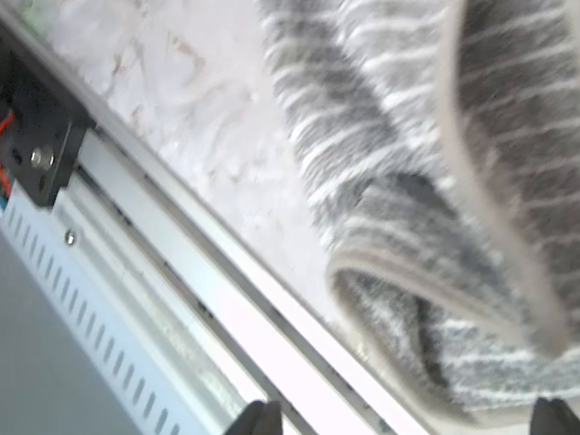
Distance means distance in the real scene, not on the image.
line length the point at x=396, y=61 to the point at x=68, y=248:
10.1 in
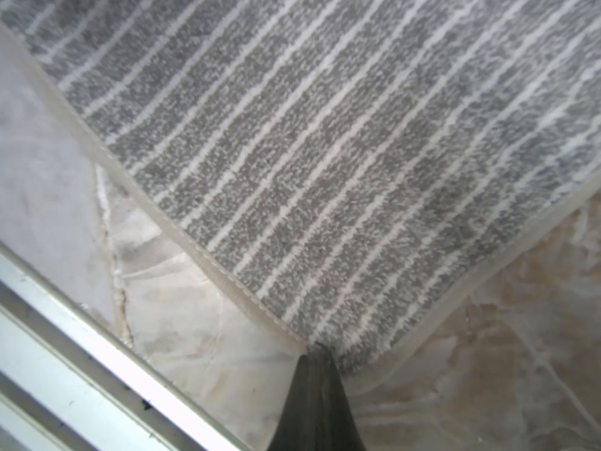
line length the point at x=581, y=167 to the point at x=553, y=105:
1.0 in
